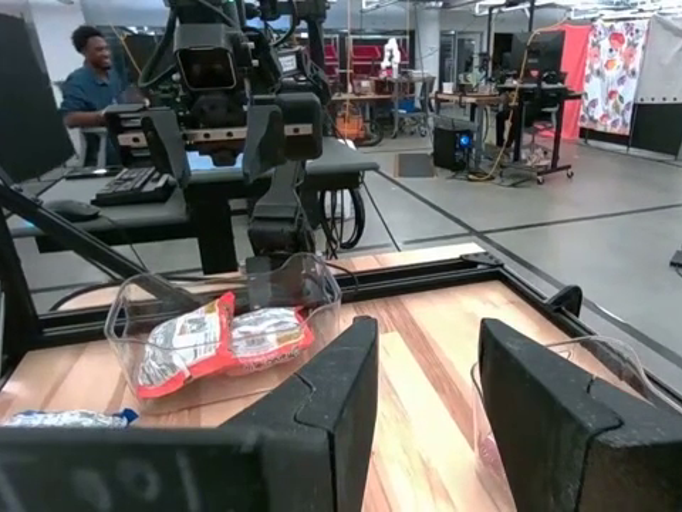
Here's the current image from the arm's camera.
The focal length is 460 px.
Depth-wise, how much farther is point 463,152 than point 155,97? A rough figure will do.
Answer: Approximately 5226 mm.
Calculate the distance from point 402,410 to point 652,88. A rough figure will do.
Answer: approx 6937 mm
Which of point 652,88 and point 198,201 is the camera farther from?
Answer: point 652,88
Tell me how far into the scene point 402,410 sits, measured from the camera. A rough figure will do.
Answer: That's 528 mm.
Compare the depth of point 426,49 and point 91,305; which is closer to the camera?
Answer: Point 91,305 is nearer.
